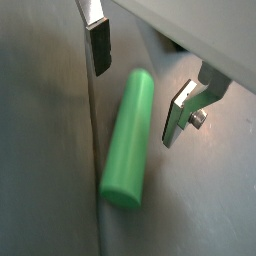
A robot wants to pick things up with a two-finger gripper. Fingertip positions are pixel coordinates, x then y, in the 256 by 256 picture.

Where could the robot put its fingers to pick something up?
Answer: [[105, 132], [158, 145]]

